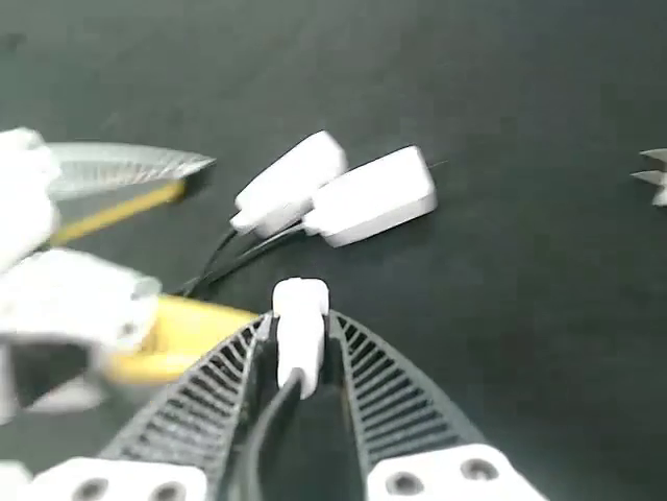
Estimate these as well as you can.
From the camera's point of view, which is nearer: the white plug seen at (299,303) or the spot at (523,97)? the white plug seen at (299,303)
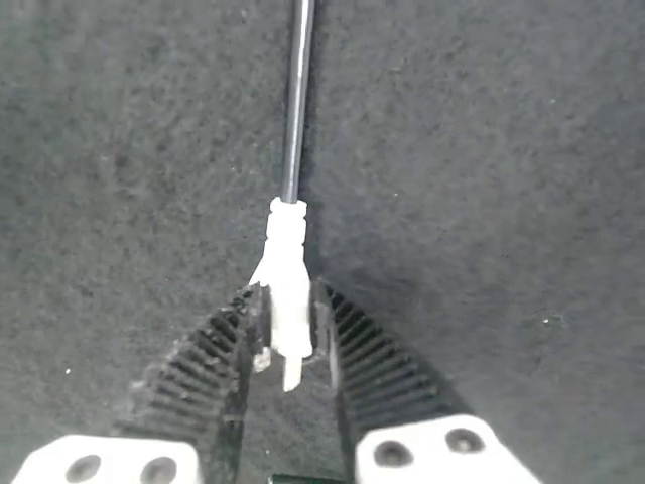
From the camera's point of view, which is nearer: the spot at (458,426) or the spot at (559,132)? the spot at (458,426)
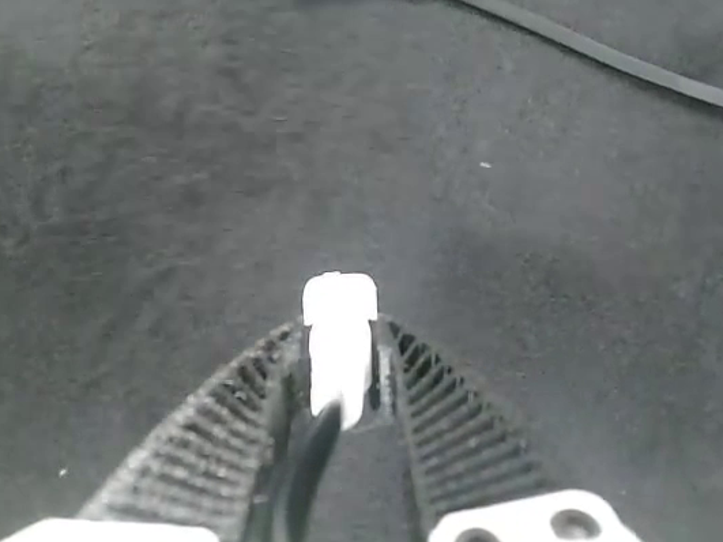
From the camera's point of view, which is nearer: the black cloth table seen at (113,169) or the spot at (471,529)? the spot at (471,529)
